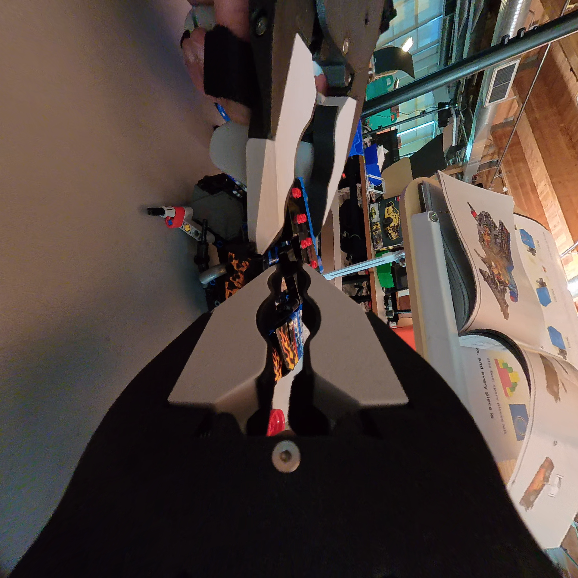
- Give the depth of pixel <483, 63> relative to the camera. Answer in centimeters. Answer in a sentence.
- I'd estimate 73.9cm.
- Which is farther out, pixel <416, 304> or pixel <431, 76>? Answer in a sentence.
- The farther one is pixel <431, 76>.
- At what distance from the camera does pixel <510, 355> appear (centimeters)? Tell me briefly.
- Close to 25.7cm.
